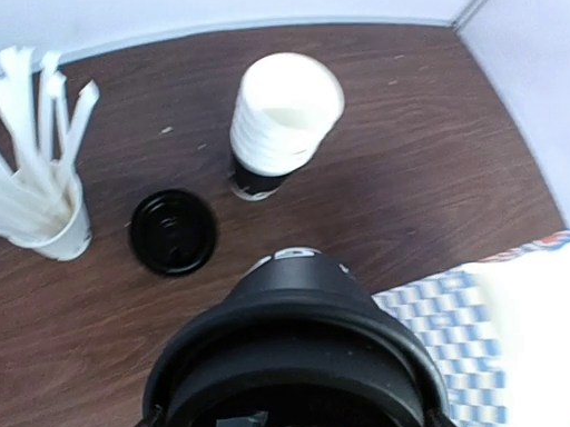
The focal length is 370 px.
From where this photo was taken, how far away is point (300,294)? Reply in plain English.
The camera is 9.0 centimetres from point (300,294).
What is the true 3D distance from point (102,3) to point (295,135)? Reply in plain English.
approx 39.3 centimetres
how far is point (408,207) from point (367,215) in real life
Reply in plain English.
About 7.5 centimetres.
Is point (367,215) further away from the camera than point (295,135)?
Yes.
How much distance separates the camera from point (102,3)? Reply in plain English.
Depth: 45.2 centimetres.
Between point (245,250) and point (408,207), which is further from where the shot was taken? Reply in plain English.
That's point (408,207).
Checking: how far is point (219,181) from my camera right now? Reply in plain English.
I'd say 48.5 centimetres.
